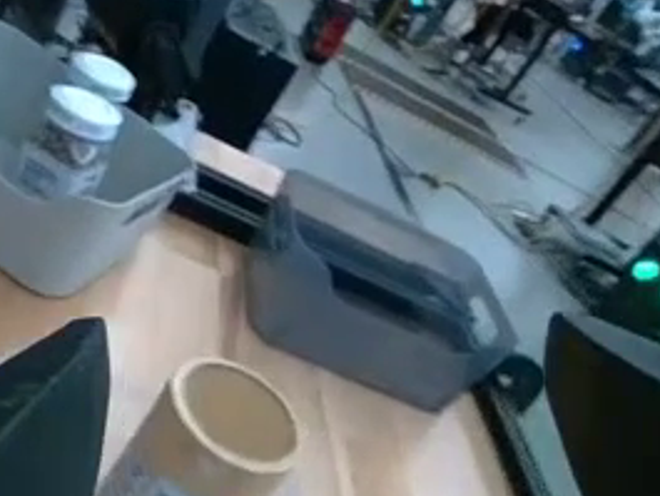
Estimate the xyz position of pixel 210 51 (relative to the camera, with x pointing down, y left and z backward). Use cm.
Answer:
(-62.6, 38.3, -253.1)

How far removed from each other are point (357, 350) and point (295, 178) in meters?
0.17

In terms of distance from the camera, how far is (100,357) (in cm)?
10.1

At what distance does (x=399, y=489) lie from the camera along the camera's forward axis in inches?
21.29

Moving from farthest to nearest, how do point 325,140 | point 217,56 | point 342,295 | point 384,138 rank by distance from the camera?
point 384,138 → point 325,140 → point 217,56 → point 342,295

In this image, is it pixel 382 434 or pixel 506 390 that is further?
pixel 506 390

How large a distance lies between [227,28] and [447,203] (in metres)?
2.11

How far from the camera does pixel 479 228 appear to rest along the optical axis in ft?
14.12

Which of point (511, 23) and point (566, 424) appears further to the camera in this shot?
point (511, 23)

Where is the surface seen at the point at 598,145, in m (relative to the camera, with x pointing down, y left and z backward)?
(-0.660, -1.710, -5.376)

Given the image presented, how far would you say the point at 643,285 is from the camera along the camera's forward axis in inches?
157.03

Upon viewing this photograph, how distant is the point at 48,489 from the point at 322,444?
464 millimetres

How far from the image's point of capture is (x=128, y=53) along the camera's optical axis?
0.59 meters

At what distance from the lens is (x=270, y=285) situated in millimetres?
592

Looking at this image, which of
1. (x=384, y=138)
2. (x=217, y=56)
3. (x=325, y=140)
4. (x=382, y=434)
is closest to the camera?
(x=382, y=434)

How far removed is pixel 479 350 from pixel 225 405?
35.9 centimetres

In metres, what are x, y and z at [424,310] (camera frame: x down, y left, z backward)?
(0.056, -0.084, -0.750)

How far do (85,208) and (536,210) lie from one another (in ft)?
15.75

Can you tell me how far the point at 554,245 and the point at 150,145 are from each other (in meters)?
4.36

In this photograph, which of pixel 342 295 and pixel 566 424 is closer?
pixel 566 424

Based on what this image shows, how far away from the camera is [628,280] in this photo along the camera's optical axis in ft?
13.34

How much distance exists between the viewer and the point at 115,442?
42.6cm

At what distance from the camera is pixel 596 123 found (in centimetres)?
545.2
